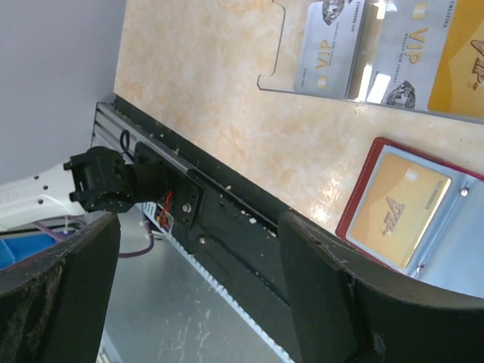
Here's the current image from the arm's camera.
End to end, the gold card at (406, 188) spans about 85 mm.
